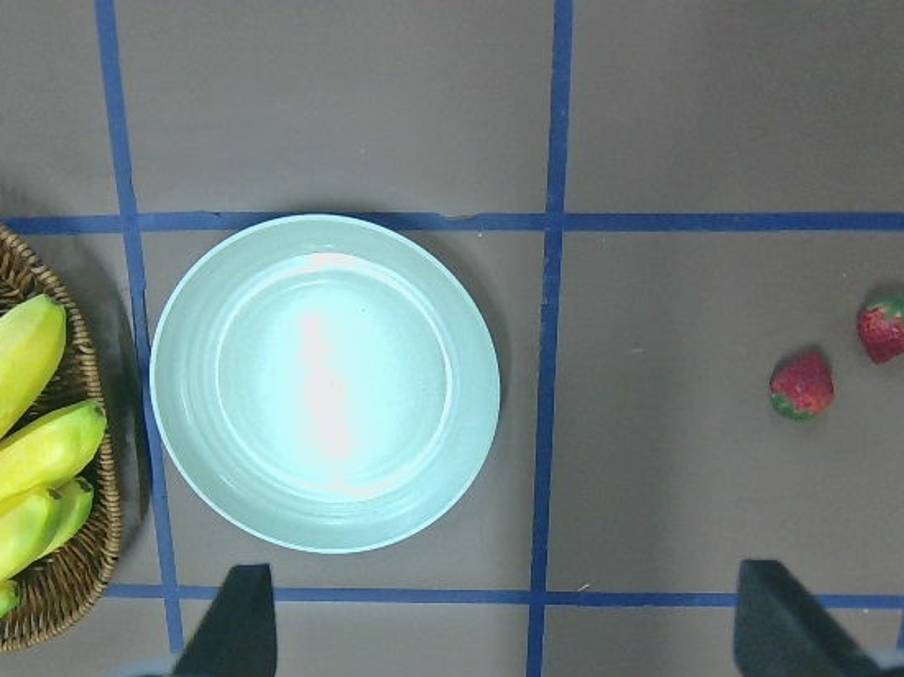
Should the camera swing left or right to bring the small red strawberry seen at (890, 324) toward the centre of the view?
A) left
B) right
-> B
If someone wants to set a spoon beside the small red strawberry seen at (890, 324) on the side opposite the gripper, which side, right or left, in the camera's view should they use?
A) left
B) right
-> B
